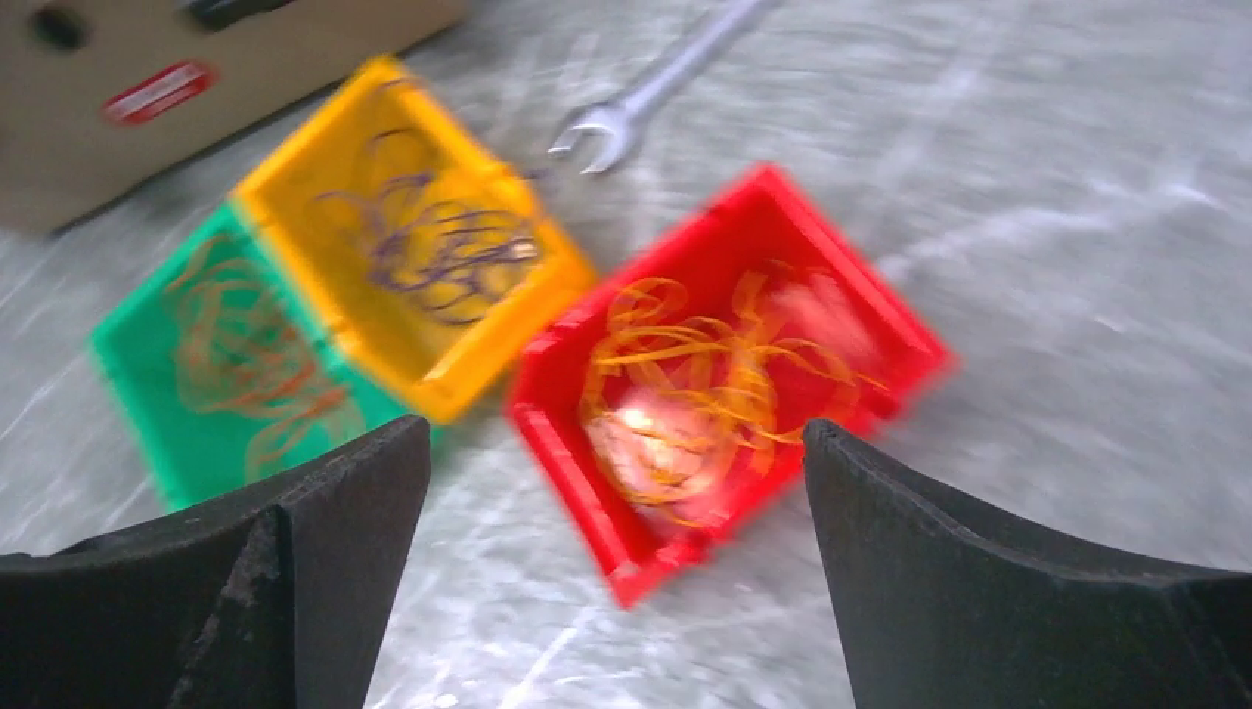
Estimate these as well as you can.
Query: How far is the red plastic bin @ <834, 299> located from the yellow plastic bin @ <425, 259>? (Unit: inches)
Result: Roughly 10.0 in.
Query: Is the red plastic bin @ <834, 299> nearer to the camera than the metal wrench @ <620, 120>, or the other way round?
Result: It's the red plastic bin.
